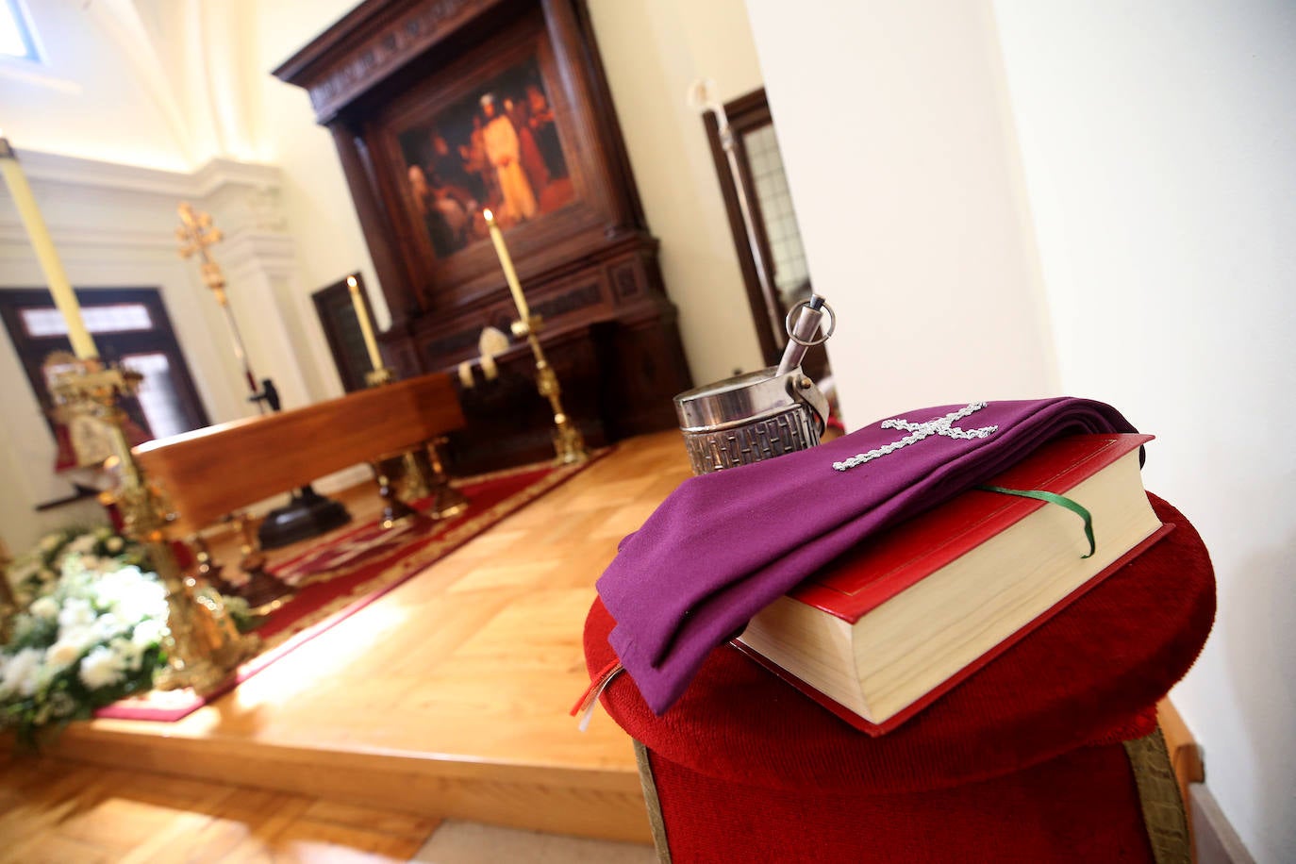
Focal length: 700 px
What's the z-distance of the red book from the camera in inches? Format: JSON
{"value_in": 16.5}
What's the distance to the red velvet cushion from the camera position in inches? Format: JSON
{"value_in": 15.6}
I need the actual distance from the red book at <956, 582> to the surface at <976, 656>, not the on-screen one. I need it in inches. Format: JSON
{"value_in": 2.0}
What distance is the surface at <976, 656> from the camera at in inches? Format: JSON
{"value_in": 16.9}
